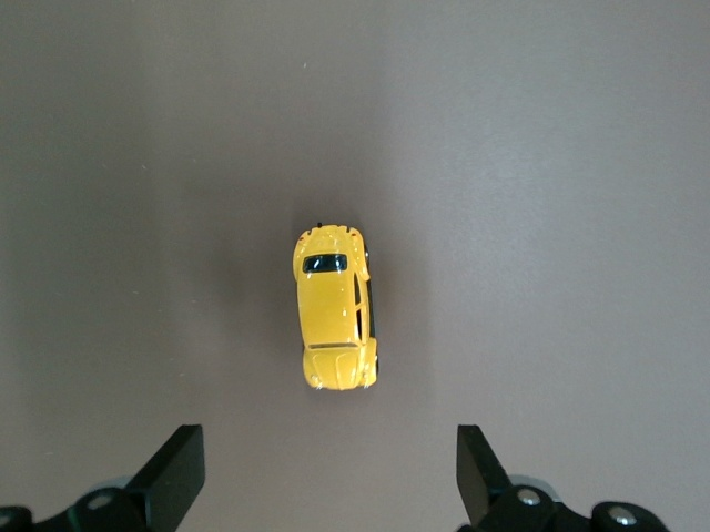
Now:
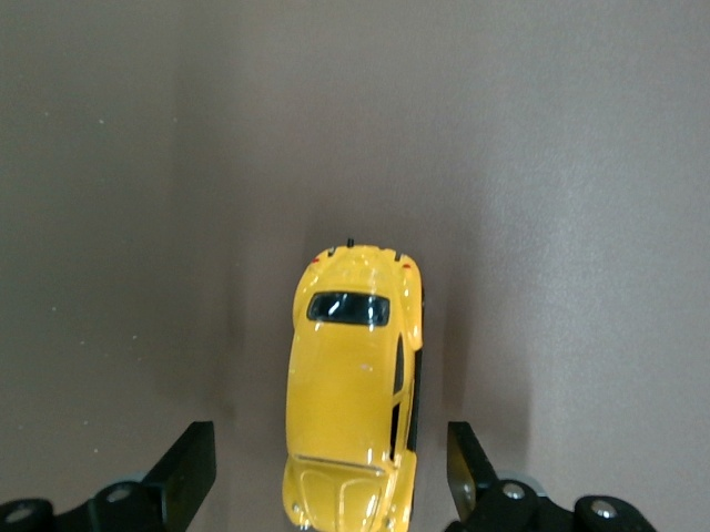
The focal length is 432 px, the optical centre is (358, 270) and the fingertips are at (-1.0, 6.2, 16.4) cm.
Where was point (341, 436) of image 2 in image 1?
[332, 331]
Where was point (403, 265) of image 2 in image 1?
[351, 234]
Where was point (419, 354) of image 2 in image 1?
[369, 282]
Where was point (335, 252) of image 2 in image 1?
[311, 231]
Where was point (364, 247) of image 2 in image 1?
[328, 226]
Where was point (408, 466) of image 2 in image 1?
[371, 344]
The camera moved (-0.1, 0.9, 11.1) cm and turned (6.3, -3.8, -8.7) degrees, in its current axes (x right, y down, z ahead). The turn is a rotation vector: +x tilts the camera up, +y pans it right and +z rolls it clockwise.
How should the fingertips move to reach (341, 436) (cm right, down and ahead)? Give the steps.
Match in image 1: (332, 331)
Lens distortion: small
Corrected for the turn = (332, 331) rotated by (-6.3, 3.8, 8.7) degrees = (348, 377)
Parallax in y = 377 − 436 = -59 px
Pixels from centre = 377 − 270 = 107 px
Depth = (focal length × move down − pixels from centre × move ahead) / parallax = (432 × 0.9 − 107 × 11.1) / (-59) = (388.8 − 1187.7) / (-59) = -798.9 / (-59) = 13.5 cm
Right of the camera = (x − centre x) × depth / focal length = (341 − 358) × 13.5 / 432 = -0.5 cm
Down from the camera = (y − centre y) × depth / focal length = (436 − 270) × 13.5 / 432 = 5.2 cm
From the fingertips = (right, down, depth) − fingertips = (-0.5, 5.2, 13.5) − (-1.0, 6.2, 16.4) = (0.5, -1.0, -2.9) cm
Between the fingers? maybe
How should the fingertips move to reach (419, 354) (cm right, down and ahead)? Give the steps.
Match in image 1: (369, 282)
Lens distortion: small
Corrected for the turn = (369, 282) rotated by (-6.3, 3.8, 8.7) degrees = (392, 334)
Parallax in x = 392 − 419 = -27 px
Pixels from centre = 392 − 358 = 34 px
Depth = (focal length × move right − pixels from centre × move ahead) / parallax = (432 × (-0.1) − 34 × 11.1) / (-27) = (-43.2 − 377.4) / (-27) = -420.6 / (-27) = 15.6 cm
Right of the camera = (x − centre x) × depth / focal length = (419 − 358) × 15.6 / 432 = 2.2 cm
Down from the camera = (y − centre y) × depth / focal length = (354 − 270) × 15.6 / 432 = 3.0 cm
From the fingertips = (right, down, depth) − fingertips = (2.2, 3.0, 15.6) − (-1.0, 6.2, 16.4) = (3.2, -3.2, -0.8) cm
Between the fingers? no
